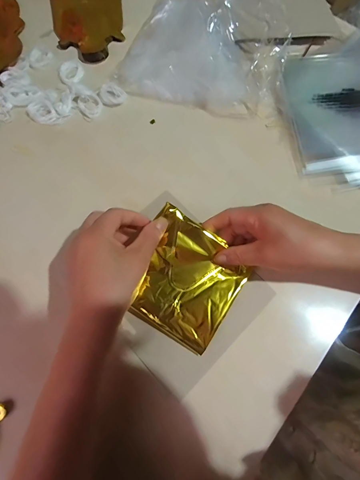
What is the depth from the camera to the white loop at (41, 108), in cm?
39.4
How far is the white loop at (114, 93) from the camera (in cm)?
40.8
